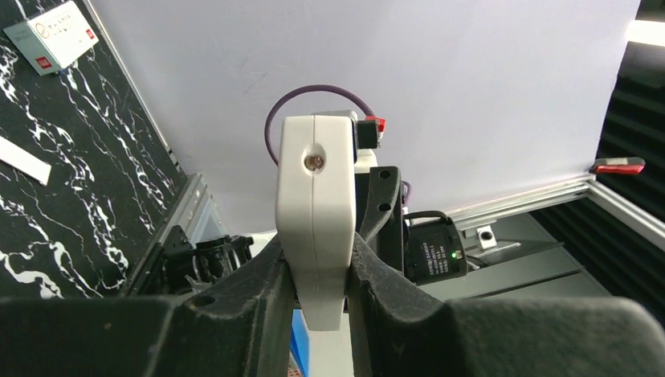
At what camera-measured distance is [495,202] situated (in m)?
0.91

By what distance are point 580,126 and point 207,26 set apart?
837 millimetres

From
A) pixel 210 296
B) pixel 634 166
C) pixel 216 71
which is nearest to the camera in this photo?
pixel 210 296

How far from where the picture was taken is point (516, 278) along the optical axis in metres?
3.30

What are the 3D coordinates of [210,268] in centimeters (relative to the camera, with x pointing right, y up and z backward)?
(-18.7, -12.2, -52.4)

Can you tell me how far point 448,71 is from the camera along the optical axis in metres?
0.71

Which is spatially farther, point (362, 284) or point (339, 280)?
point (339, 280)

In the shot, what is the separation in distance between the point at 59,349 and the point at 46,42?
1.684 ft

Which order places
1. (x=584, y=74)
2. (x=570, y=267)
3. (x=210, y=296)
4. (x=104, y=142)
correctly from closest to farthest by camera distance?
(x=210, y=296) → (x=104, y=142) → (x=584, y=74) → (x=570, y=267)

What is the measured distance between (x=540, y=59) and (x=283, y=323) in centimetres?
80.8

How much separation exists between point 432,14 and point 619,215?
61.8cm

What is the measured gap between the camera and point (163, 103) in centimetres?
69.8

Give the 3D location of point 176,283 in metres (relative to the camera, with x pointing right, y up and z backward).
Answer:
(-0.248, -0.150, -0.541)

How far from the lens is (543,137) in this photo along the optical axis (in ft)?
2.68

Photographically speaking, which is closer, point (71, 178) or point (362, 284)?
point (362, 284)

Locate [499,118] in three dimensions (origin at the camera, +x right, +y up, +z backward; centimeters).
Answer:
(37.1, 15.6, -78.0)

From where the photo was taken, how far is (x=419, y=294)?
79 millimetres

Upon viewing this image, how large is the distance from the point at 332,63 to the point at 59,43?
1.431 ft

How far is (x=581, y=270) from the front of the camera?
127.85 inches

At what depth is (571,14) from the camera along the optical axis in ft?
2.19

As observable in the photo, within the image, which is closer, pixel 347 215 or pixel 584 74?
pixel 347 215

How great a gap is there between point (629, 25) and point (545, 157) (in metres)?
0.30

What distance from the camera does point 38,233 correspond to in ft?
1.16
